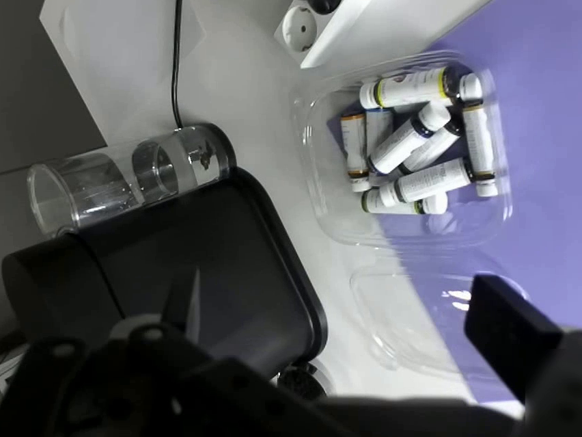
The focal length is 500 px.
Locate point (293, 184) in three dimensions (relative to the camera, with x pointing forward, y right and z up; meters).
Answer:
(0.597, 0.002, 0.039)

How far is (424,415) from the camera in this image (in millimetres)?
95

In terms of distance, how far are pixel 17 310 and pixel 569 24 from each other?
1.855ft

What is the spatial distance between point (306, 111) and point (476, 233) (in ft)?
0.703

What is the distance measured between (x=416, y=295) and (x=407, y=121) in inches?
7.47

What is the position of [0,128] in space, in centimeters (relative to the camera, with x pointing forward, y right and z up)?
(158.9, -96.5, 29.8)

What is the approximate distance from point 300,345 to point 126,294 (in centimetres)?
23.6

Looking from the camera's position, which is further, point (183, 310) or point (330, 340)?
point (330, 340)

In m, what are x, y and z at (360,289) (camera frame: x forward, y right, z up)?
(0.582, 0.078, -0.082)

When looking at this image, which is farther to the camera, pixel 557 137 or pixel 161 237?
pixel 161 237

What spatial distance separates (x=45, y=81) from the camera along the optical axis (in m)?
1.589

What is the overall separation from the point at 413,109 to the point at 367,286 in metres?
0.211

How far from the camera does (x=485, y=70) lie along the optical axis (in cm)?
42.9

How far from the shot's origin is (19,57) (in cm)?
144.9

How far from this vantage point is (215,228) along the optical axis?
58.8cm

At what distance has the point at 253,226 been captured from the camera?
0.620m

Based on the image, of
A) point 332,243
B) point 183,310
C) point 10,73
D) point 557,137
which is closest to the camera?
point 183,310

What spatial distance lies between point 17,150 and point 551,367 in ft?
6.336

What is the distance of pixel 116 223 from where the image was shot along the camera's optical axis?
530 millimetres

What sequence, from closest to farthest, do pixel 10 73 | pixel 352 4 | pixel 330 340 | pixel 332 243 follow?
pixel 352 4 → pixel 332 243 → pixel 330 340 → pixel 10 73

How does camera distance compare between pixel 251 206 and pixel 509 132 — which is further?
pixel 251 206

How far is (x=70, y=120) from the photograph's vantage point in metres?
1.797

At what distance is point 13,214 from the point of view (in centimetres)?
193.1
